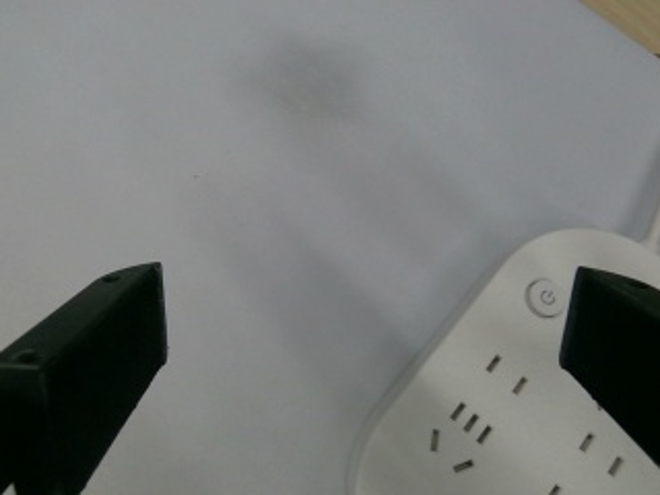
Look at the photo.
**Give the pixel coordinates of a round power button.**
(545, 298)

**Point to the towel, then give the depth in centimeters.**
I can't see the towel here.

